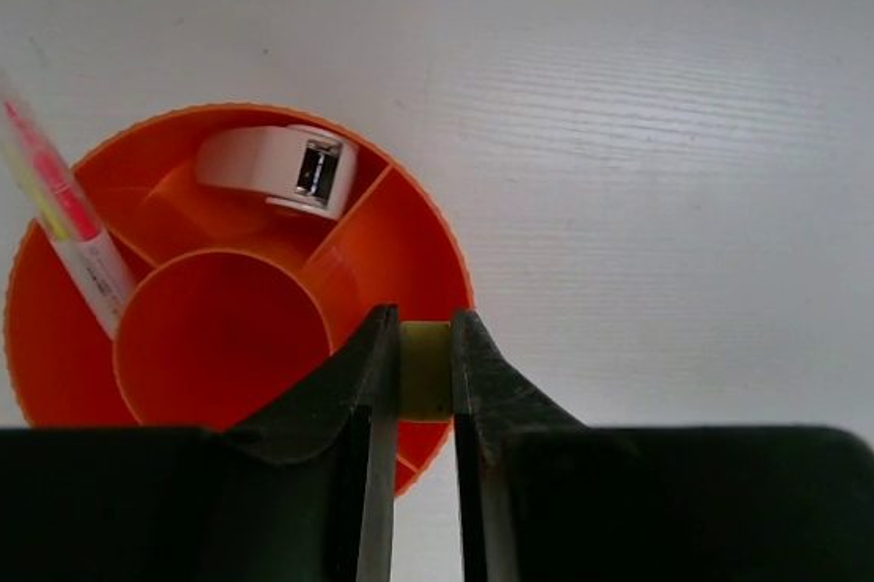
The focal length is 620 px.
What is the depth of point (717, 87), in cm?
29.6
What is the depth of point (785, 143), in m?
0.30
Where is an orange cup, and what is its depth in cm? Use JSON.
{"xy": [254, 290], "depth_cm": 20.4}
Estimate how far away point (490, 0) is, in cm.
28.4
